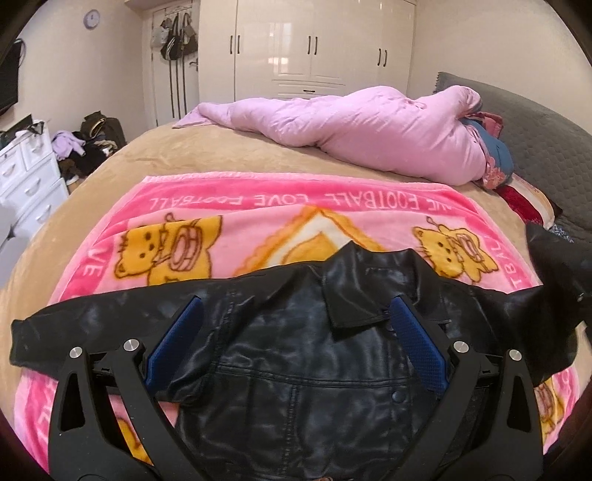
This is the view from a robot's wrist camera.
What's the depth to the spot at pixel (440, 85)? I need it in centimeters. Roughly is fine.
135
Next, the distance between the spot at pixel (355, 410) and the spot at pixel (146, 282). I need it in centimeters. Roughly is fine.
35
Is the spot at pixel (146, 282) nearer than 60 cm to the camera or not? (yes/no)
Yes
